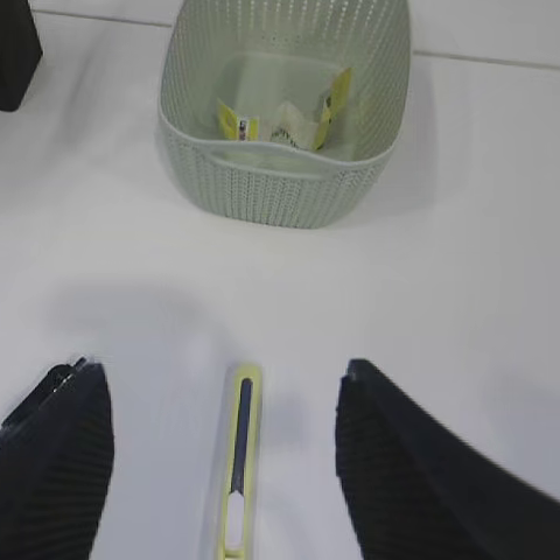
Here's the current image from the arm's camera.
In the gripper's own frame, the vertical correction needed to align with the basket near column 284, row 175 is 0.9 inches down.
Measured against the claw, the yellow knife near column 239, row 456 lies right.
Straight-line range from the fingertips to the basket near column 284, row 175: 9.1 inches.
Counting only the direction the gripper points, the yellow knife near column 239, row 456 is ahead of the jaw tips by 5.7 inches.
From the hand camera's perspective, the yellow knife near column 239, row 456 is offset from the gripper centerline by 6.3 inches down.
